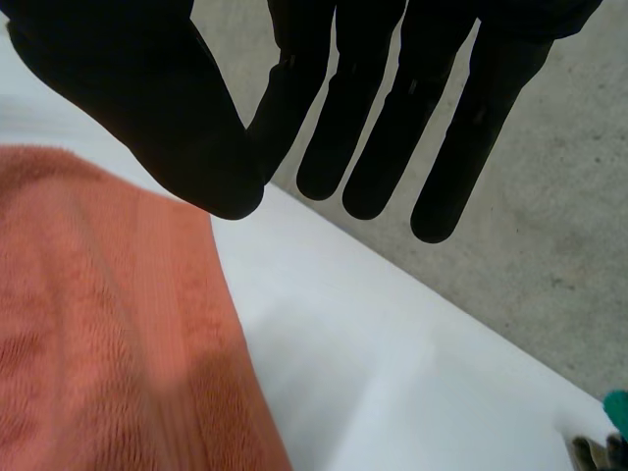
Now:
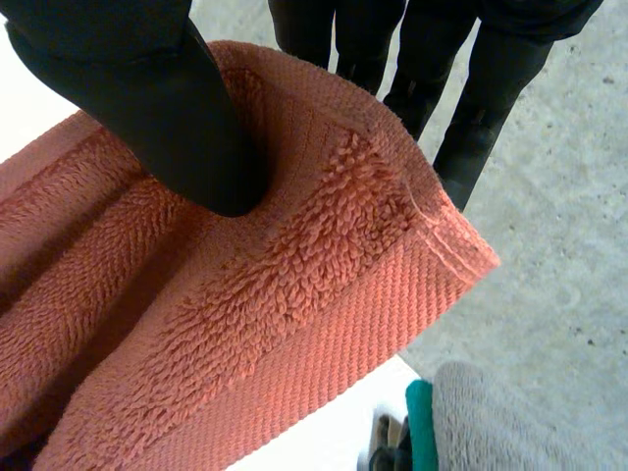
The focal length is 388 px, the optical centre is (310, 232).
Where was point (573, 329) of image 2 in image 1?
out of view
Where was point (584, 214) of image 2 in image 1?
out of view
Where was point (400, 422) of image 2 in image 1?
[603, 445]
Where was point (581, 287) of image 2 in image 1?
out of view
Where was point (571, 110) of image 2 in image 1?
out of view
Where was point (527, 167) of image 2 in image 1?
out of view
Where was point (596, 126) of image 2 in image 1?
out of view
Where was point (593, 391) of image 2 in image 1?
out of view
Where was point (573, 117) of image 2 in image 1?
out of view
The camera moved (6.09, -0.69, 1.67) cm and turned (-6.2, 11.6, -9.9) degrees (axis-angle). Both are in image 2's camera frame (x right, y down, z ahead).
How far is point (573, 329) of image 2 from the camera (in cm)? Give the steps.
In image 1: out of view, so can't triangulate
Depth ≈ 52.5 cm
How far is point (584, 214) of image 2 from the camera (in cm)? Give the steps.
In image 1: out of view, so can't triangulate
Depth ≈ 49.2 cm
